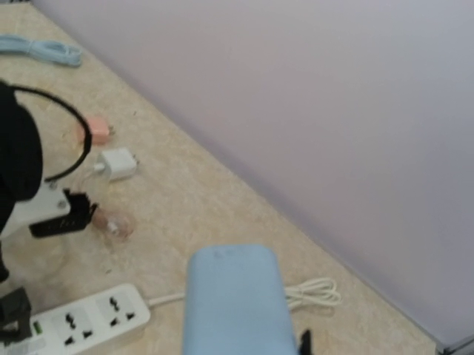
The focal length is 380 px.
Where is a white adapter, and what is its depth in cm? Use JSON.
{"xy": [117, 163], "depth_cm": 51.4}
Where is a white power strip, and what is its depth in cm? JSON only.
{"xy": [89, 323], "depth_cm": 34.1}
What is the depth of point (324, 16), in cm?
51.6
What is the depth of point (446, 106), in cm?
48.4
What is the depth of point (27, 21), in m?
0.70
